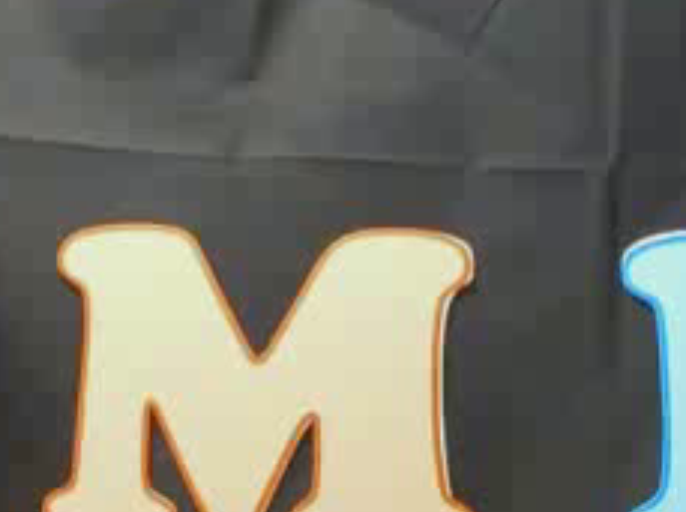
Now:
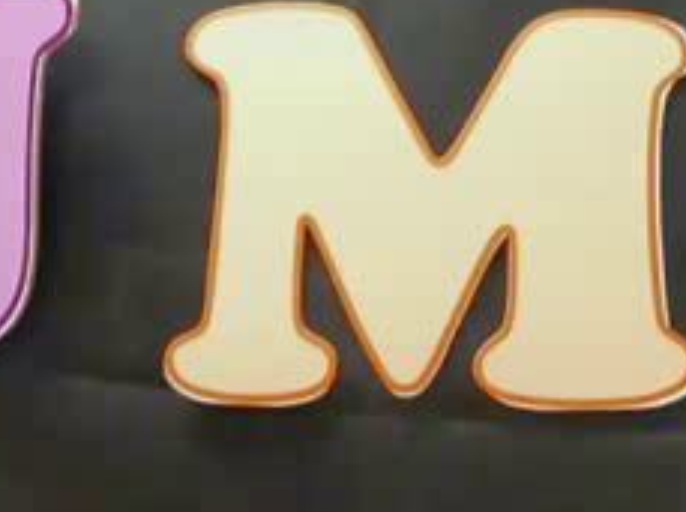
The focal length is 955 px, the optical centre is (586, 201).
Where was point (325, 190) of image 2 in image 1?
[166, 380]
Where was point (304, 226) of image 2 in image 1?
[149, 409]
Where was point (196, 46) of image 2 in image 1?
[65, 259]
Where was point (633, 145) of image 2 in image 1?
[420, 347]
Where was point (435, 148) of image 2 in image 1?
[254, 348]
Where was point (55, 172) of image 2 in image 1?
out of view
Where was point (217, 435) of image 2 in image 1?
out of view
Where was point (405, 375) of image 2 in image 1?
out of view
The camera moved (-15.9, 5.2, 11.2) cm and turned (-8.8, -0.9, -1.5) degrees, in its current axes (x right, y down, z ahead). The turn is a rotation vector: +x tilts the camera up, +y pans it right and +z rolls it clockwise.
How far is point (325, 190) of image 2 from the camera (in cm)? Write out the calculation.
In image 1: (166, 380)
Lens distortion: too large to triangulate
Depth by eye ≈ 63.3 cm
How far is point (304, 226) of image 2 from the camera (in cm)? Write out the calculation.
In image 1: (149, 409)
Lens distortion: too large to triangulate
Depth by eye ≈ 63.0 cm
